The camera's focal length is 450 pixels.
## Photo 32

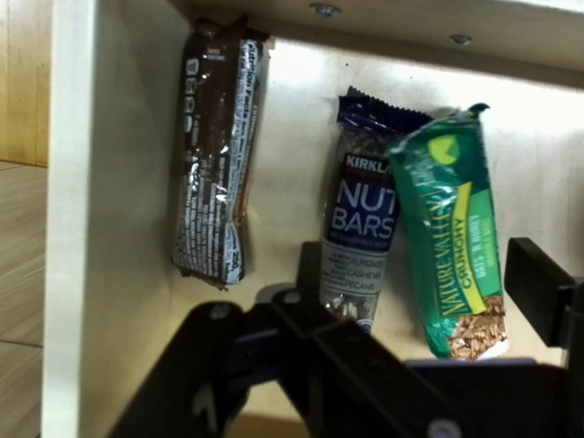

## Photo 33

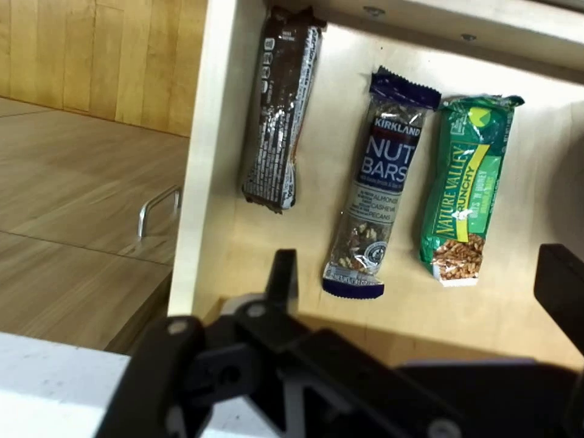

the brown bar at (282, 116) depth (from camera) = 11 inches.
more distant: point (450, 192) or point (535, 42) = Point (450, 192).
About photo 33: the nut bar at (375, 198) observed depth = 12 inches.
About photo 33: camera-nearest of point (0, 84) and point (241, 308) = Point (241, 308).
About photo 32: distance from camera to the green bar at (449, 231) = 8 inches.
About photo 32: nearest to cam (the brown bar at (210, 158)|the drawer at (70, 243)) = The drawer.
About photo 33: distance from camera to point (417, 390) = 3 inches.
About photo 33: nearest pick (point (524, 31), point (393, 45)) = Point (524, 31).
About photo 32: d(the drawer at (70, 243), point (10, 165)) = 33 inches.
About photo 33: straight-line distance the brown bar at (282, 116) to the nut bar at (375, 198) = 3 inches.
